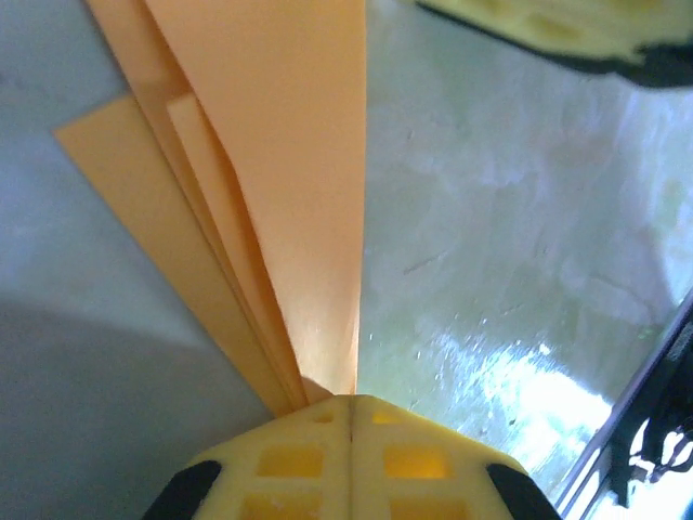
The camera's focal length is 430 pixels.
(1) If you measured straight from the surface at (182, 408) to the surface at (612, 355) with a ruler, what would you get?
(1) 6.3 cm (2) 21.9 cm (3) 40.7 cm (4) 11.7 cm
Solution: (2) 21.9 cm
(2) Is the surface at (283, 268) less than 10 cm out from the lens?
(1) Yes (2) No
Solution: (1) Yes
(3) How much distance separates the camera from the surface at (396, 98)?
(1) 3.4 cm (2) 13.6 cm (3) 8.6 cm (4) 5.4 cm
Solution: (3) 8.6 cm
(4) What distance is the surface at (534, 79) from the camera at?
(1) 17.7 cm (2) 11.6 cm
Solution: (2) 11.6 cm
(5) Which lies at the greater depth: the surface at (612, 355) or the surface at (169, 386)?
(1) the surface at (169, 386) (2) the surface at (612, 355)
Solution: (2) the surface at (612, 355)
